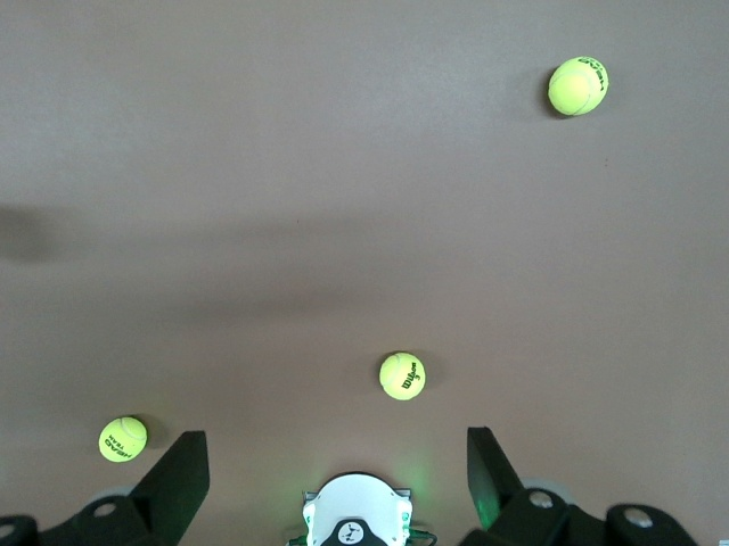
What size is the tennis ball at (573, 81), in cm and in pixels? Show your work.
Actual size: about 6.6 cm
Opposite edges: (559, 67), (597, 105)
Size in pixels = sqrt((597 - 559)^2 + (105 - 67)^2) = 54 px
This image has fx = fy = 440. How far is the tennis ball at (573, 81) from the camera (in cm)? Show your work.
Distance from the camera = focal length * actual size / size in pixels = 440 * 6.6 / 54 = 53.8 cm
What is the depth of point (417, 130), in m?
0.595
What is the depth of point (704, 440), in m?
0.725
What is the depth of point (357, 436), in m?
0.736
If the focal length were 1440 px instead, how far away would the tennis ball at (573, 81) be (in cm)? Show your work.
Distance from the camera = focal length * actual size / size in pixels = 1440 * 6.6 / 54 = 176.0 cm
